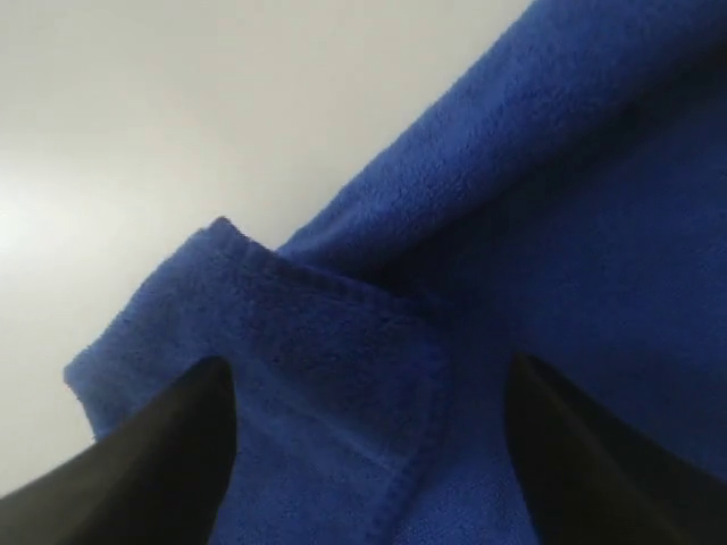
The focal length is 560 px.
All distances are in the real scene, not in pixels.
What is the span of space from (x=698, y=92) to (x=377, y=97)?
7.9 cm

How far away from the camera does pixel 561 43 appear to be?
117mm

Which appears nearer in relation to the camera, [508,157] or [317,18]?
[508,157]

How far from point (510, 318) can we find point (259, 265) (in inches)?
2.51

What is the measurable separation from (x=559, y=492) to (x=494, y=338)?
0.172 ft

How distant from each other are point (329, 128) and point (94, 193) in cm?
8.7

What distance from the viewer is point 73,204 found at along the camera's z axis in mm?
195

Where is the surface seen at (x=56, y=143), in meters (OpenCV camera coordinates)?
(-0.107, -0.036, 0.198)

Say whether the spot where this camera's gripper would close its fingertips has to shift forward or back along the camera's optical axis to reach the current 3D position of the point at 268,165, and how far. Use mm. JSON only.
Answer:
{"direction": "forward", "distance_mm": 52}

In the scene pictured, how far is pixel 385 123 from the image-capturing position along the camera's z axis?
16.0 centimetres

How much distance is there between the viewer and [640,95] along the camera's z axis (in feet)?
0.405

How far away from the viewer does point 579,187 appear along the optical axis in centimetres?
13.6

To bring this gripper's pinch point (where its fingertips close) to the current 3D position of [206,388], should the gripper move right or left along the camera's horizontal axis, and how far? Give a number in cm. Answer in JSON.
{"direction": "left", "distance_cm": 2.9}

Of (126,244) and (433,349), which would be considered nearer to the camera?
(433,349)

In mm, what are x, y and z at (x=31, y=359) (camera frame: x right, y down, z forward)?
(-116, 39, 198)

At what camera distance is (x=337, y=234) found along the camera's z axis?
13.8 centimetres

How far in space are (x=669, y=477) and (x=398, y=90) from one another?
11.8cm

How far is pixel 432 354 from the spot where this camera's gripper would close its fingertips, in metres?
0.026

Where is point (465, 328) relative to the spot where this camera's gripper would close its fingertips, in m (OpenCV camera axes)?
(0.025, -0.011, 0.024)

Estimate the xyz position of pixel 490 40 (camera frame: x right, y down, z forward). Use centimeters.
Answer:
(3.5, -5.6, 15.1)

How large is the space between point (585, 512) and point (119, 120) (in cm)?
17.6

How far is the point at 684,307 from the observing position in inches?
5.04

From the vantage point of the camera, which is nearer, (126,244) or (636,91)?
(636,91)

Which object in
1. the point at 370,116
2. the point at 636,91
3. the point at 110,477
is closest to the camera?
the point at 110,477

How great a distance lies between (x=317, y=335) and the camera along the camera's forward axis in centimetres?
13.0

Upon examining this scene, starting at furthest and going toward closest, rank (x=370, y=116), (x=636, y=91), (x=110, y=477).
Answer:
(x=370, y=116)
(x=636, y=91)
(x=110, y=477)

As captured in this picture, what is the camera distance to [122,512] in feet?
0.225
